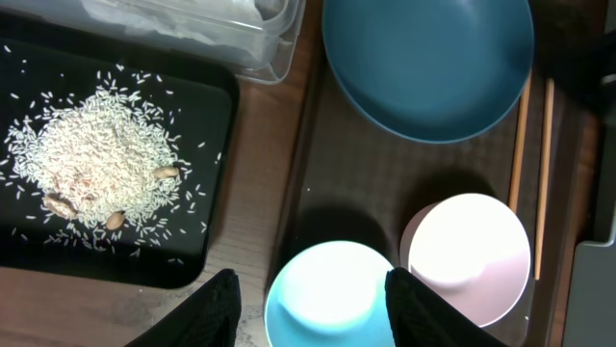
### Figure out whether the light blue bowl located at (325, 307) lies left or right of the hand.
Right.

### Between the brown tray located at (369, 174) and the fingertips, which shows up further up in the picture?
The brown tray located at (369, 174).

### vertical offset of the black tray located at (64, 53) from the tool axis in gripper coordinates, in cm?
Up by 4.8 centimetres.

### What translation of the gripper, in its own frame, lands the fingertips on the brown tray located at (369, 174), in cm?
Right by 5.9 centimetres, down by 6.6 centimetres and forward by 21.0 centimetres.

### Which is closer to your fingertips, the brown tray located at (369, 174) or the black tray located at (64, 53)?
The brown tray.

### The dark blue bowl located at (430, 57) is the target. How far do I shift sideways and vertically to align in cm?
Right by 12.6 centimetres and up by 3.8 centimetres.

